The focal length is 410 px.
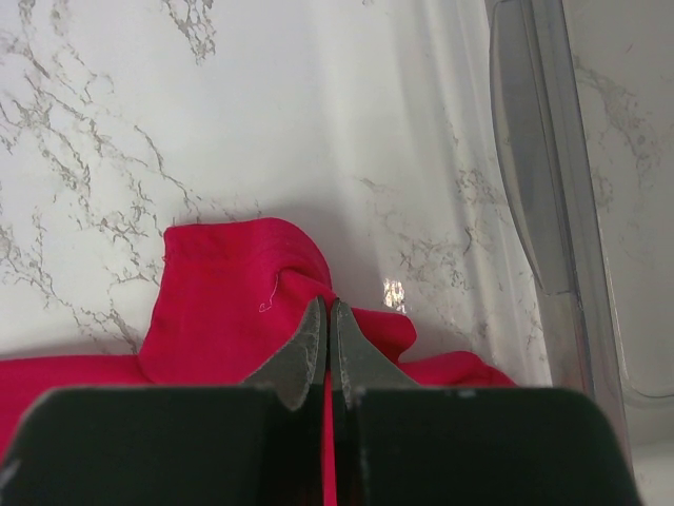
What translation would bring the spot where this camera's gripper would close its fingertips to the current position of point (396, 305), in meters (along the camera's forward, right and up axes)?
(0.071, 0.035, -0.007)

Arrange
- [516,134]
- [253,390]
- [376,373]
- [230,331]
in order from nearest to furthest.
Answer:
[253,390] → [376,373] → [516,134] → [230,331]

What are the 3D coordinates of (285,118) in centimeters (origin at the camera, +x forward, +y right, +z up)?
(21.0, -2.5, 6.9)

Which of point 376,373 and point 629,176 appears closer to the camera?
point 376,373

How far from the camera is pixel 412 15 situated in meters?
0.205

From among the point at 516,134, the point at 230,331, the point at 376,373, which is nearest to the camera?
the point at 376,373

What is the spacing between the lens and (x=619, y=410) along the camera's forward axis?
13.6 cm

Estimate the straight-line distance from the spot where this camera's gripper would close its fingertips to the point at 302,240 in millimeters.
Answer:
64

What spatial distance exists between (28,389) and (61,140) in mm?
130

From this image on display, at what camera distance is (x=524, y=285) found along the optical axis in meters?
0.219

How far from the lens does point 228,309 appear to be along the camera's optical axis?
0.206 metres

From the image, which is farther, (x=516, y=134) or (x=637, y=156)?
(x=637, y=156)

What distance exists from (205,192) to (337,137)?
0.074 metres

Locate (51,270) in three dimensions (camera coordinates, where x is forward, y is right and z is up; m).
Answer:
(0.218, -0.152, -0.009)

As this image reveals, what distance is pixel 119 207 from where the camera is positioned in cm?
21.4

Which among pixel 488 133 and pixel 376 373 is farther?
pixel 488 133

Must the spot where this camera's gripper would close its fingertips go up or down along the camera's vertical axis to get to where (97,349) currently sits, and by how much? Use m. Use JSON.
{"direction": "down", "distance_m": 0.031}

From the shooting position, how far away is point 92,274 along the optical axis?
21.8 cm

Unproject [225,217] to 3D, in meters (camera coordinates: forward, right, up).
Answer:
(0.215, -0.057, 0.019)

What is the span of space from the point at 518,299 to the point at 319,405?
0.183 metres

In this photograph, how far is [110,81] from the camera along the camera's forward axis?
20.7cm

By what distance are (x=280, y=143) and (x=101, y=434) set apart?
0.193 metres

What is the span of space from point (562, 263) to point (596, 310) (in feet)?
0.063

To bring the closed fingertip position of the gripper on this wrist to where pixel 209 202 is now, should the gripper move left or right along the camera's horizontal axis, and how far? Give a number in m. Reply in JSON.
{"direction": "left", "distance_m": 0.064}

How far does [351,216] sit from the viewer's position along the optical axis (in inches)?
8.47

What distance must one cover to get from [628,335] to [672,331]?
0.024 metres

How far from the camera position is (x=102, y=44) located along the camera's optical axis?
0.206 meters
